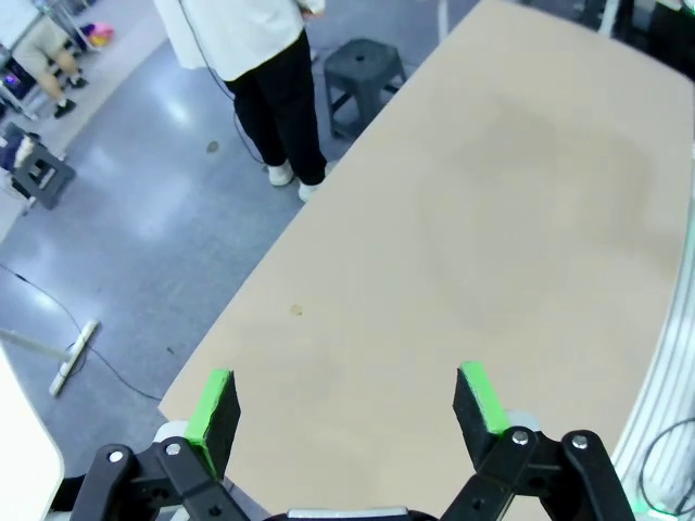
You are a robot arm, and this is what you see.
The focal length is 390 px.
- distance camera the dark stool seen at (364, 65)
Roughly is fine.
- 1.4 metres
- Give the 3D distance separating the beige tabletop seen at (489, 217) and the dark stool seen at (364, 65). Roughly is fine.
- 1.1 metres
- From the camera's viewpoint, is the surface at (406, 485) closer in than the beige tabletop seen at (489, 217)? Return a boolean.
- True
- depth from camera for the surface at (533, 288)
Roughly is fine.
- 0.5 metres
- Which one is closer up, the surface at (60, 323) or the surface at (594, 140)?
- The surface at (594, 140)
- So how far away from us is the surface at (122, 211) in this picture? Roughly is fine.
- 2.0 metres
